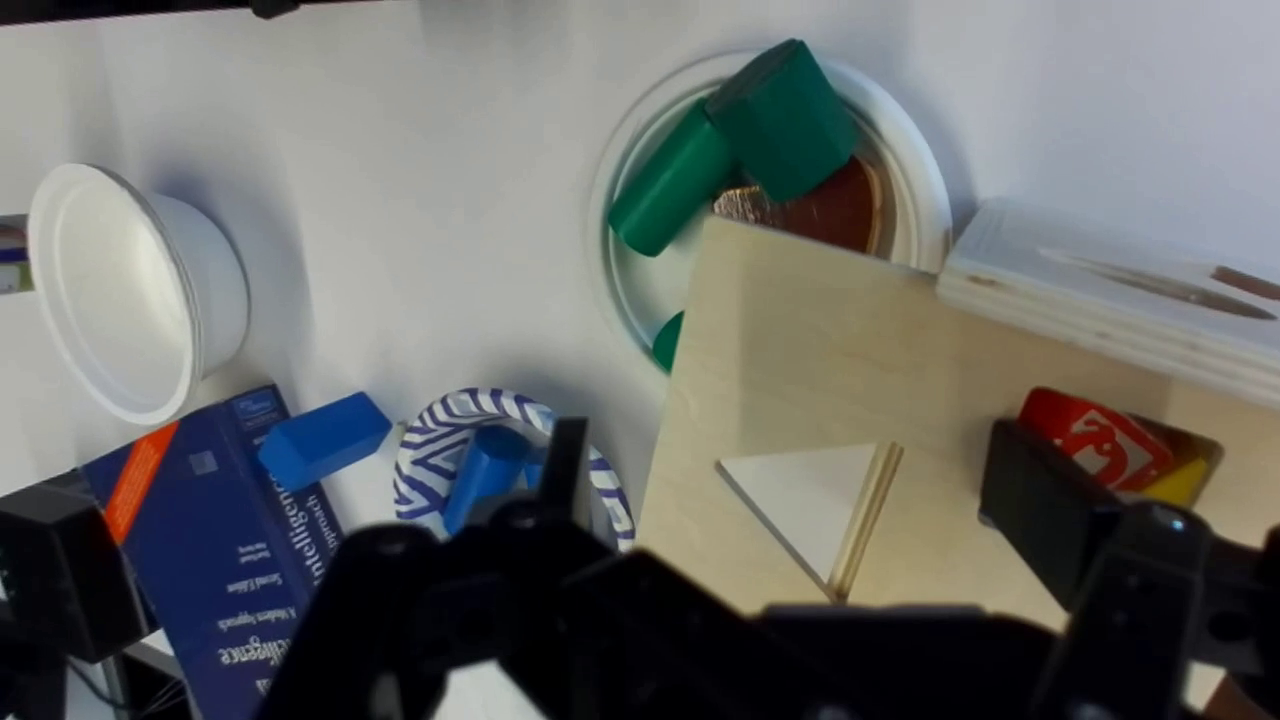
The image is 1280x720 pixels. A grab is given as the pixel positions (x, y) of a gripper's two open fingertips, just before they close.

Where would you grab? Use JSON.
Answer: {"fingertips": [[299, 405], [357, 474]]}

